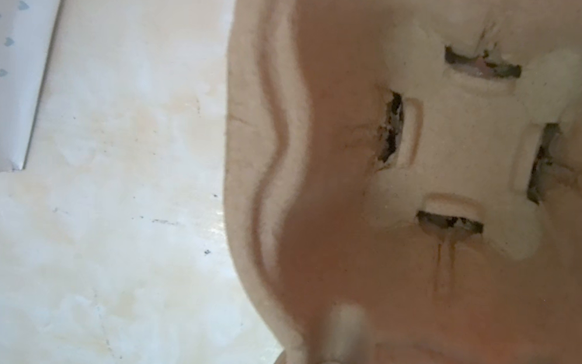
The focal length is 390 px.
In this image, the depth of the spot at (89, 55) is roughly 19.7 cm.
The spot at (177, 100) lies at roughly 18.7 cm from the camera.
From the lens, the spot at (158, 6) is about 18.1 cm away.
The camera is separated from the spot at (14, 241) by 23.6 cm.
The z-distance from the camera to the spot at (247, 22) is 8.0 cm.
